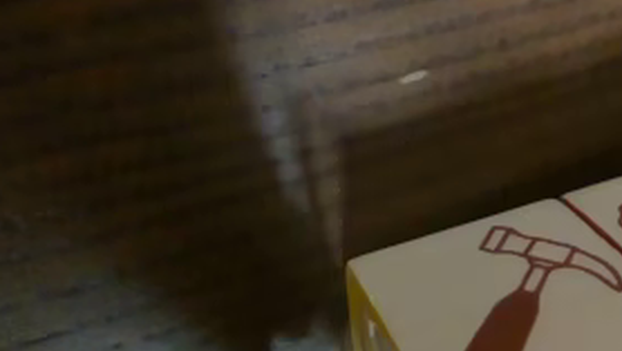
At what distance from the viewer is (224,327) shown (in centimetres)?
9.0

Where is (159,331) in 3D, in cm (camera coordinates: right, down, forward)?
(-1.8, 1.9, 8.7)

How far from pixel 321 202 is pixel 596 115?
4.2 cm

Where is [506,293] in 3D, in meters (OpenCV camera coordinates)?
(0.023, 0.014, 0.084)

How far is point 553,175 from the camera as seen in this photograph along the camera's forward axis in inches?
4.00

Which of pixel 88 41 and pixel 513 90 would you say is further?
pixel 513 90

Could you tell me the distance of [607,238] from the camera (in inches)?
3.58

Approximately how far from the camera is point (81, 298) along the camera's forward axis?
80 mm

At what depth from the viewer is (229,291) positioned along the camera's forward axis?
8.8cm

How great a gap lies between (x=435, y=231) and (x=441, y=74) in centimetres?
2.3

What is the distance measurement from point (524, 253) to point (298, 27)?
0.040 m

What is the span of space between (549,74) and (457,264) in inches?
1.07

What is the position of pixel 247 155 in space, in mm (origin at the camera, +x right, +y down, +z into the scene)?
(-7, -2, 80)

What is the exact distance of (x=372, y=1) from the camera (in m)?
0.077

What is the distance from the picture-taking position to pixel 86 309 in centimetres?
8.1

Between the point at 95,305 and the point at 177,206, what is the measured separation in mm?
15

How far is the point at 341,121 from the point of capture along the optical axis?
0.272 feet

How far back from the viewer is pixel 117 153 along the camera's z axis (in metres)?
0.074

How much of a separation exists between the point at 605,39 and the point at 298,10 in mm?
44
